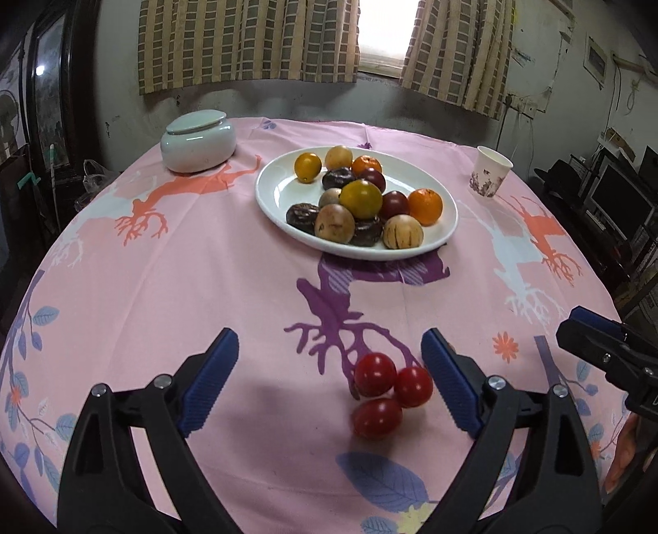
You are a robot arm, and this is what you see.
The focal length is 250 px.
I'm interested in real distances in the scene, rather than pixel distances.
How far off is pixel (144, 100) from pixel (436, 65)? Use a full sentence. A string stretched from pixel (436, 65) to pixel (144, 100) would measure 49.3 inches.
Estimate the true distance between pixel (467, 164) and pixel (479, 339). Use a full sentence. The direct distance between pixel (467, 164) and pixel (479, 339) works out to 17.1 inches.
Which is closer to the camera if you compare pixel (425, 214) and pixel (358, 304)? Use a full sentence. In the comparison between pixel (425, 214) and pixel (358, 304), the closer to the camera is pixel (358, 304).
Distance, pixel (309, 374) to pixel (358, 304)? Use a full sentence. From pixel (309, 374) to pixel (358, 304) it is 2.9 inches.
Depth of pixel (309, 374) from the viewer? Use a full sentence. In camera coordinates, pixel (309, 374) has a depth of 6.6 inches.
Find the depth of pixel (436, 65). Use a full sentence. The scene depth at pixel (436, 65) is 26.1 inches.
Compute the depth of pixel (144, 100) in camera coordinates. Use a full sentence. The scene depth at pixel (144, 100) is 29.7 inches.
